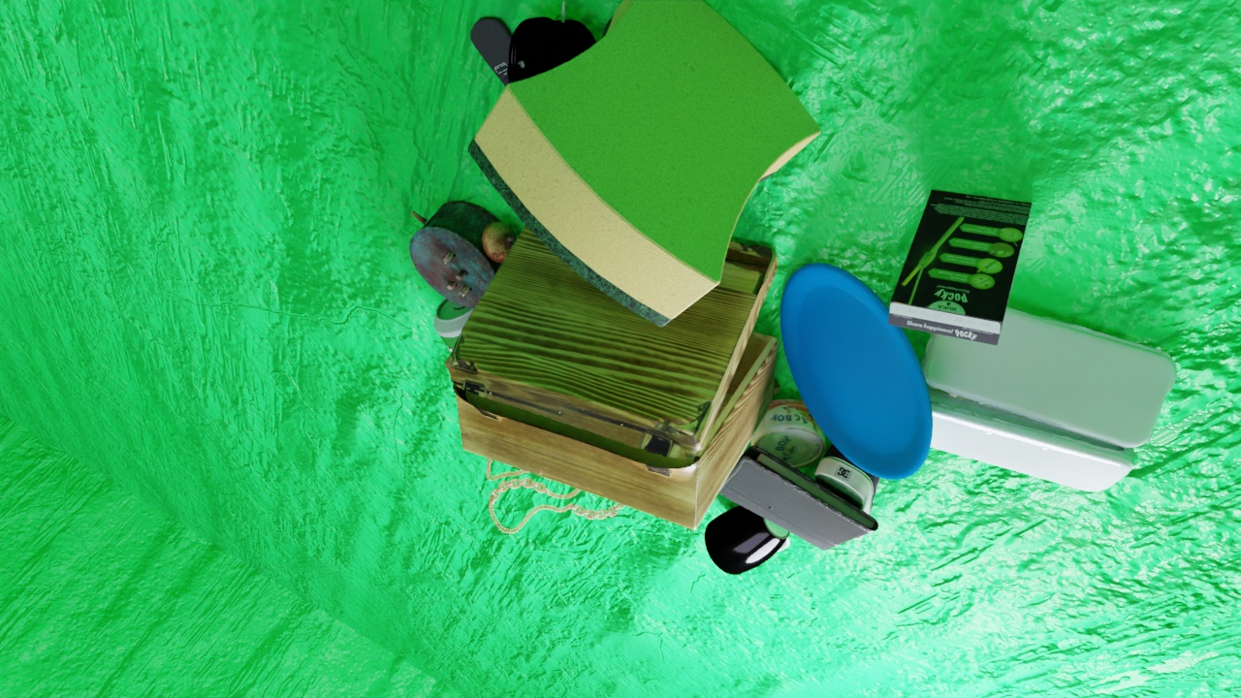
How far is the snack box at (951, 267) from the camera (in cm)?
71.2
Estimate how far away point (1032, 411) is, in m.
0.782
